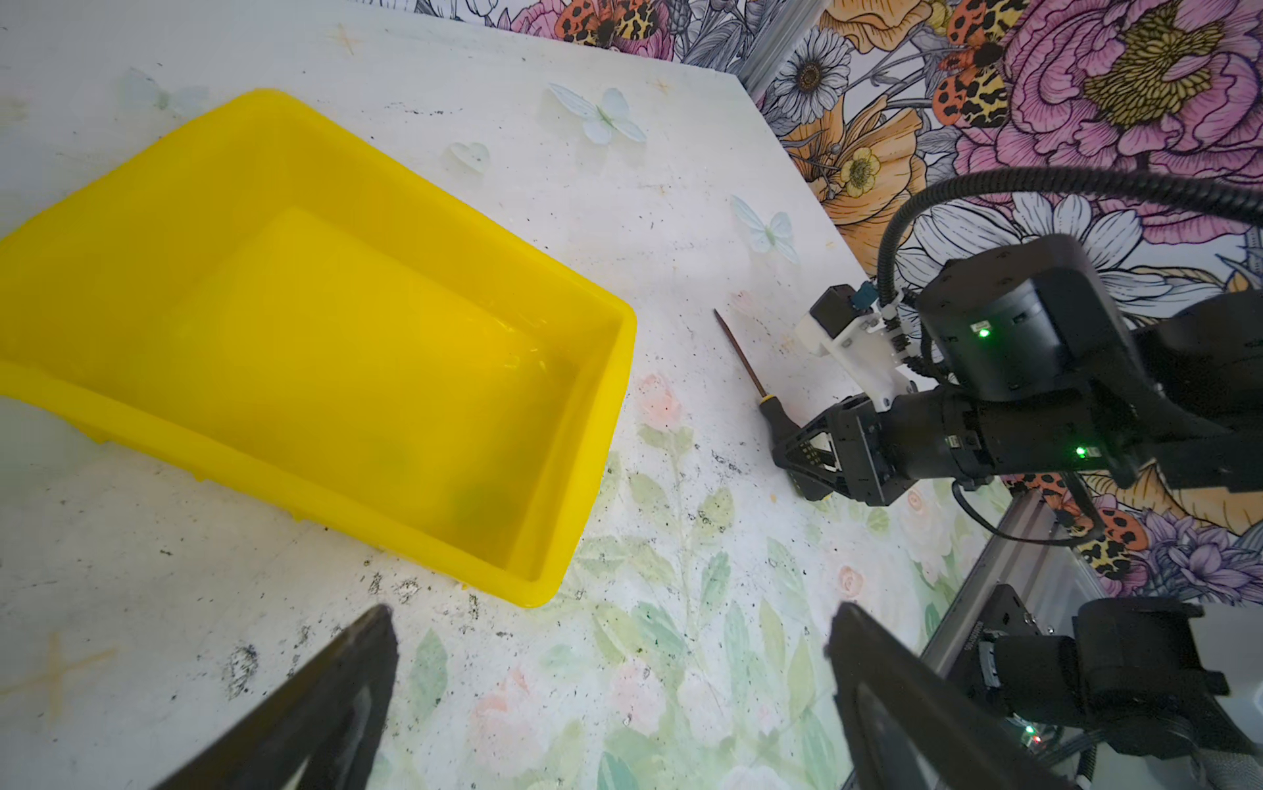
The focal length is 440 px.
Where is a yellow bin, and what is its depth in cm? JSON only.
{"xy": [270, 314], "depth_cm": 26.1}
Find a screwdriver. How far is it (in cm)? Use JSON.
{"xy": [783, 426], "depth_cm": 39.8}
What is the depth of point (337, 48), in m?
0.37
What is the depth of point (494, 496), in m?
0.28
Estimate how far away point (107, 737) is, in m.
0.17
